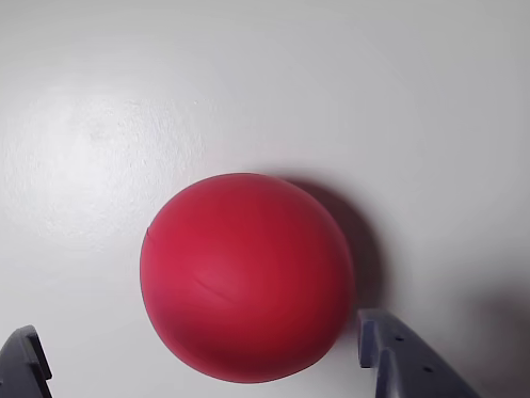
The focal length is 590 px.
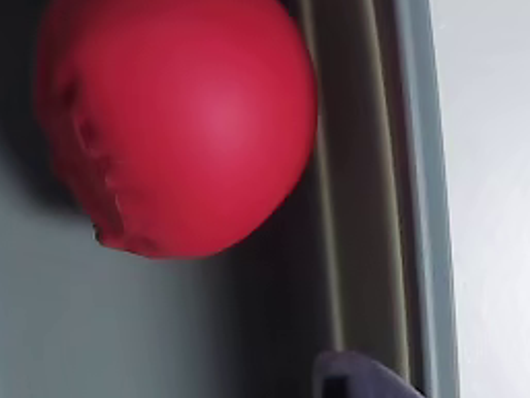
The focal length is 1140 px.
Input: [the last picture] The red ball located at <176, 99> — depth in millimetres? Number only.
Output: 211
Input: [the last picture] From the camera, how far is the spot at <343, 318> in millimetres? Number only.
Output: 257
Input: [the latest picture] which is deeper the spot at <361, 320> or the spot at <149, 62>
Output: spot at <361, 320>
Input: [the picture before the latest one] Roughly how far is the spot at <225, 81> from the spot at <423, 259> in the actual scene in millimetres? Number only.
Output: 97
